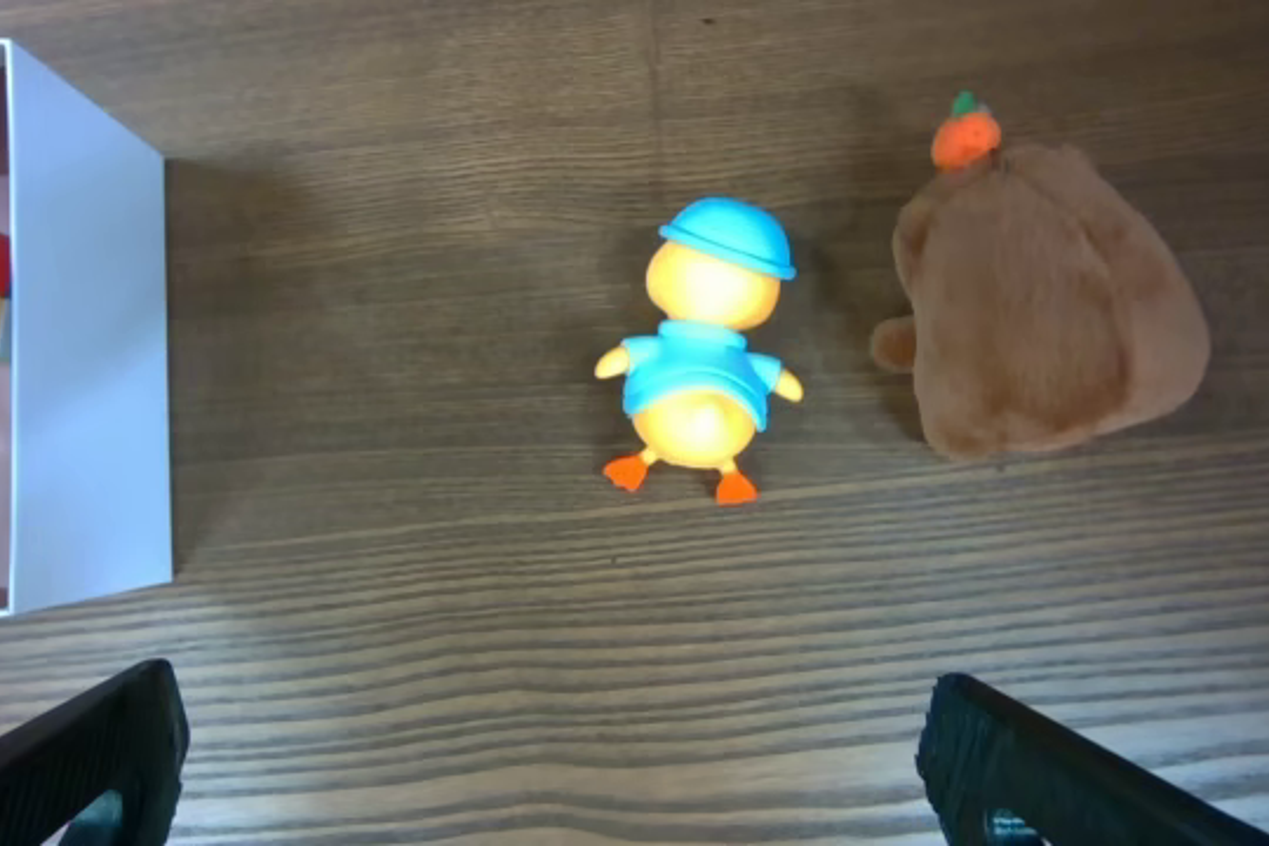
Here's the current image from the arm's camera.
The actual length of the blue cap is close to 4.3 centimetres.
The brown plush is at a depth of 24.3 centimetres.
